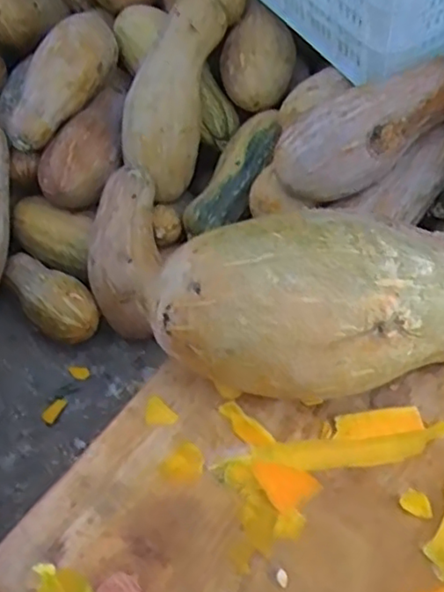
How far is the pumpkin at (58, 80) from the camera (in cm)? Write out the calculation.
Opposite edges: (108, 23), (5, 132)
Physical span ~ 28.2 cm
Apparent span = sqrt((108 - 5)**2 + (132 - 23)**2) = 150 px
Focal length ~ 640 px
Depth = focal length * physical span / apparent span = 640 * 28.2 / 150 = 120.3 cm
